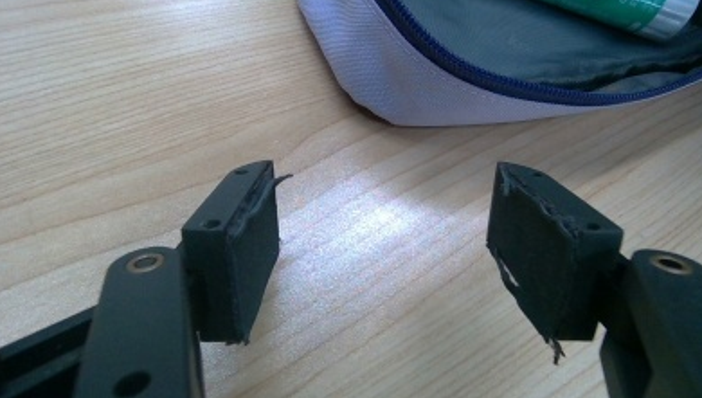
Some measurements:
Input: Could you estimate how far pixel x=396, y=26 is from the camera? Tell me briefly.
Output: About 11.6 cm.
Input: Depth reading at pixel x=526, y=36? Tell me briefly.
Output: Roughly 18.0 cm from the viewpoint.
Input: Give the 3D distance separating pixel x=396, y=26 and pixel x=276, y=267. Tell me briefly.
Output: Close to 8.1 cm.
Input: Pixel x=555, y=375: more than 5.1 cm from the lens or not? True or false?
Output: true
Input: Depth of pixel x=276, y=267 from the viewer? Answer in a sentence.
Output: Its depth is about 11.9 cm.
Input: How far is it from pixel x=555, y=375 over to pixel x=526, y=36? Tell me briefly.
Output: Just about 14.6 cm.
